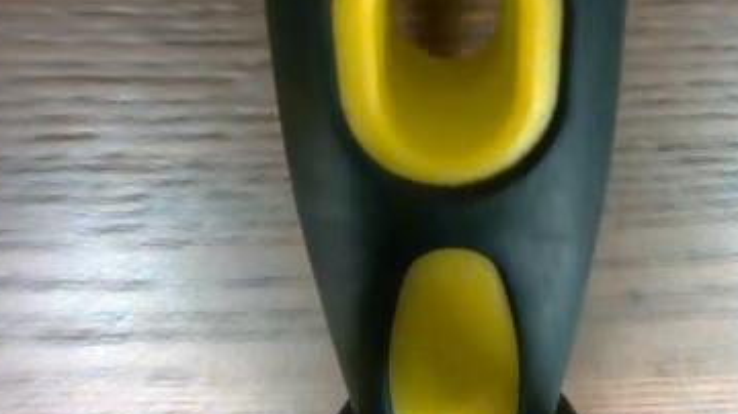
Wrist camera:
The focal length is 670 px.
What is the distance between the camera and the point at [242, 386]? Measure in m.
0.118
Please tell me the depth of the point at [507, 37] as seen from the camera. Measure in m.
0.059
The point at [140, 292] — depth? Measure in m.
0.106
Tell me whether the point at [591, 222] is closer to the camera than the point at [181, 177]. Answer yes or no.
yes
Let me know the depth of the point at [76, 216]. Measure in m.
0.098
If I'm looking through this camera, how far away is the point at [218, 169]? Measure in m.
0.091
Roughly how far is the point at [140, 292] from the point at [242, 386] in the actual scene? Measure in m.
0.025
